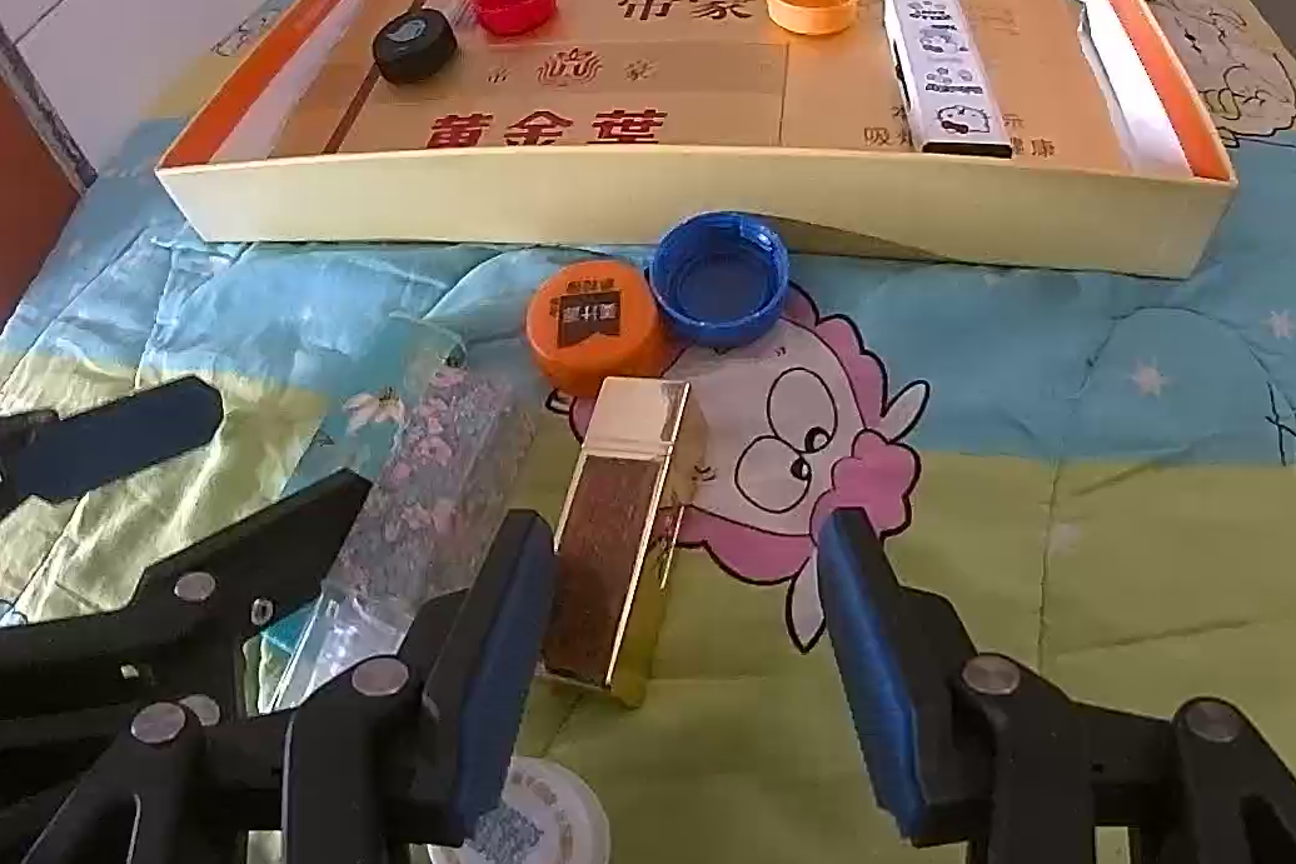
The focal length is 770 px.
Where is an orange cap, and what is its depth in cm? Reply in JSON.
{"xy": [593, 326], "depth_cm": 16.4}
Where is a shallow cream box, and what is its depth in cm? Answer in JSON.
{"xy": [687, 208], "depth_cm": 17.8}
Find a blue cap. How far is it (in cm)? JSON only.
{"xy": [718, 279], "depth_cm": 17.6}
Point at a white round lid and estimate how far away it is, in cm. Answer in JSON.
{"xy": [524, 839], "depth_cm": 10.2}
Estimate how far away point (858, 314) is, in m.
0.170
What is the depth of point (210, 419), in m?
0.166
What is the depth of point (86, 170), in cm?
26.1
